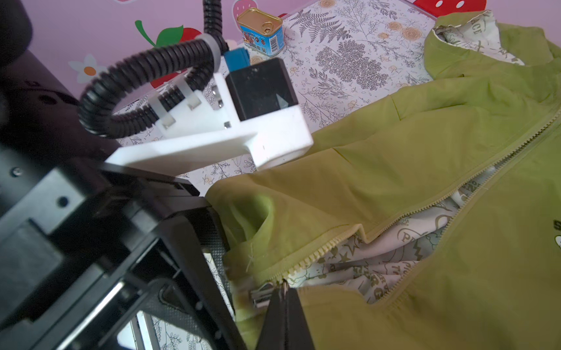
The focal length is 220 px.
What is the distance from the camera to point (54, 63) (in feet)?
1.39

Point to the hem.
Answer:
(243, 245)

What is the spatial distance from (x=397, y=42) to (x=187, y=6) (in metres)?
0.45

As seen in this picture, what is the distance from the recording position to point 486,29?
1.272 ft

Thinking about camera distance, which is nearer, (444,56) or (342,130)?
(342,130)

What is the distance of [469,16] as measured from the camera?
38.2 centimetres

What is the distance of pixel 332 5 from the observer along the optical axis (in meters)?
0.54

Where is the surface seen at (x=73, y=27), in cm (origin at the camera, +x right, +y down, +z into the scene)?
(-36.8, -24.6, 40.2)

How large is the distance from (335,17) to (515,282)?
1.820ft

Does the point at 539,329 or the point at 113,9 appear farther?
the point at 113,9

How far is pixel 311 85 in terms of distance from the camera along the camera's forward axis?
1.430 feet

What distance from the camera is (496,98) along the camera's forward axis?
0.984 ft

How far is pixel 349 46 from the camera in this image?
47.0 centimetres

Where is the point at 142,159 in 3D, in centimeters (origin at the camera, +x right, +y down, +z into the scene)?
(-5.3, -0.6, 8.6)

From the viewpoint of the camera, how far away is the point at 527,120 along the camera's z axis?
27.5 centimetres

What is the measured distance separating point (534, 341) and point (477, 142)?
0.22m

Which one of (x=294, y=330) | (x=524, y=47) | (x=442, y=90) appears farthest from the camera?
(x=524, y=47)

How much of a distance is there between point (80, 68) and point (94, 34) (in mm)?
72
